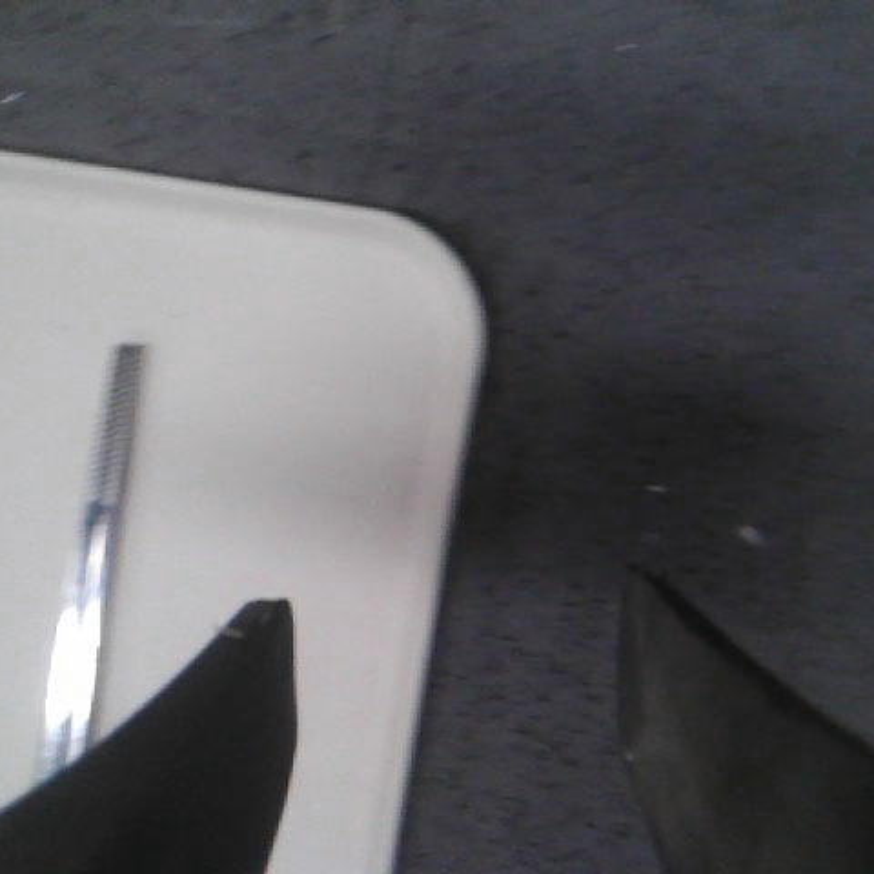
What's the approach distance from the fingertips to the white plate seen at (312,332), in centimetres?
12.9

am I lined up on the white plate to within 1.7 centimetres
no

